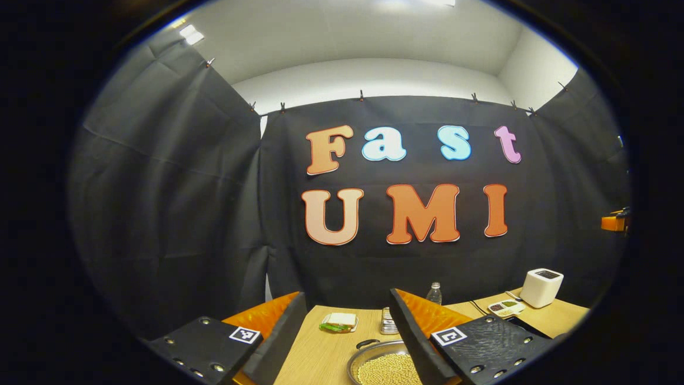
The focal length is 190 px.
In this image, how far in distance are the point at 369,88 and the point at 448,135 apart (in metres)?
0.669

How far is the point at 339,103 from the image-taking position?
113.7 cm

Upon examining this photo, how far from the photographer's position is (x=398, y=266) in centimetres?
82.5

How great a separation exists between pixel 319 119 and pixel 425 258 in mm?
1105

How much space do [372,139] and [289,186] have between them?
0.567 metres

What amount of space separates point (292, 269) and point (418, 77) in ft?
5.612

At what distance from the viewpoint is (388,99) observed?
1.065m

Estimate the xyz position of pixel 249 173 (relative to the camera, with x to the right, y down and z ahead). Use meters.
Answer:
(-0.541, -0.132, 1.009)

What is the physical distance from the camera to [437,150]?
0.897 metres

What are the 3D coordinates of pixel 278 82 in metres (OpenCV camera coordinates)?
(-0.583, -1.154, 1.378)

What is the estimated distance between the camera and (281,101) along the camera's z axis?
1288mm

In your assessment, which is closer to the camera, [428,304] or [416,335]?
[416,335]

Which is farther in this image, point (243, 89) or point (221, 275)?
point (243, 89)

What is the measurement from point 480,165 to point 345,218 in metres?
0.813

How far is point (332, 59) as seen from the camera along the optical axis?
1337 millimetres

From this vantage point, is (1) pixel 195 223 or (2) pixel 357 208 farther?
(2) pixel 357 208

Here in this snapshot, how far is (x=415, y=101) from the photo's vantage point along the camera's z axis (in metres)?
1.013

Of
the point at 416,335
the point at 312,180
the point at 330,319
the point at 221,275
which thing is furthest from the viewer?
the point at 312,180

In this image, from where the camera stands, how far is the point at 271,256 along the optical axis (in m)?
0.990

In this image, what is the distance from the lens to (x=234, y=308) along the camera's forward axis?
63.2 cm

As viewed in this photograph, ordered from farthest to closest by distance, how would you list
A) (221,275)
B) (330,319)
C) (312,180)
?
1. (312,180)
2. (221,275)
3. (330,319)

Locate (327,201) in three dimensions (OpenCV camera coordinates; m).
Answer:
(-0.076, 0.050, 0.982)

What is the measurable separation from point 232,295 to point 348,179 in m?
0.906
